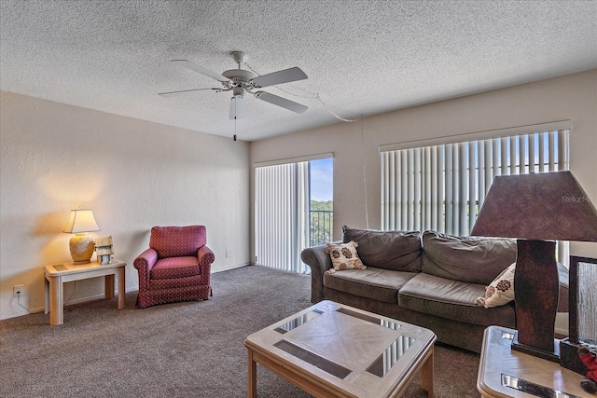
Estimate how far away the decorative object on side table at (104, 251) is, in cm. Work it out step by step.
Endpoints: (102, 236), (106, 264)
Physical size ≈ 33.3 cm
Size in the image = sqrt((106 - 102)^2 + (264 - 236)^2) = 28 px
Focal length ≈ 270 px
Depth = focal length * physical size / size in the image = 270 * 33.3 / 28 = 321.1 cm
